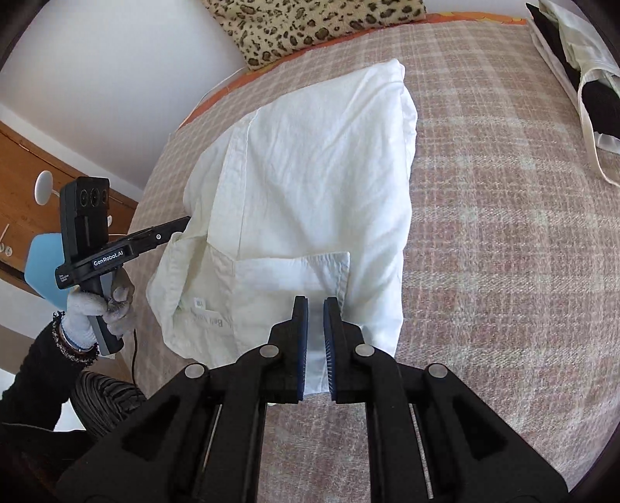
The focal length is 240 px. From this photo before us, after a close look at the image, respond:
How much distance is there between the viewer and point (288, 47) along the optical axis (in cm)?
32.2

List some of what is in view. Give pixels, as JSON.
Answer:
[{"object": "neck label", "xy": [211, 321]}]

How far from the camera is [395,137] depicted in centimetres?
10.8

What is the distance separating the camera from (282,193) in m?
0.136

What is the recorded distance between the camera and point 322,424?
0.121m

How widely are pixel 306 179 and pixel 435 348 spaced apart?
11.4 centimetres

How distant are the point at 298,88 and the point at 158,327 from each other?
14.66 inches

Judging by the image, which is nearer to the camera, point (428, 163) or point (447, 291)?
point (447, 291)

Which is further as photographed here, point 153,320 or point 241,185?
point 153,320

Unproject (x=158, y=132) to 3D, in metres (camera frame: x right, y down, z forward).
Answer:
(-0.656, -0.489, 0.783)

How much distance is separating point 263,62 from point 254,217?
1.397 feet

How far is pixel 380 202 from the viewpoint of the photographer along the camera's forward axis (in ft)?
0.352

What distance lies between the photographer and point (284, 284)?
12.4cm

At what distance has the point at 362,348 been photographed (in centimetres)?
7.7

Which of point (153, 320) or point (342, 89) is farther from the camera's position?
point (153, 320)

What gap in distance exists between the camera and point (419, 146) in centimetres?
14.6

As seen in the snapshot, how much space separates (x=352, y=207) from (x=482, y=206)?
78 mm

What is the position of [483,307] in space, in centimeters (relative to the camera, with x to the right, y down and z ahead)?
(8.6, 3.1, 9.5)
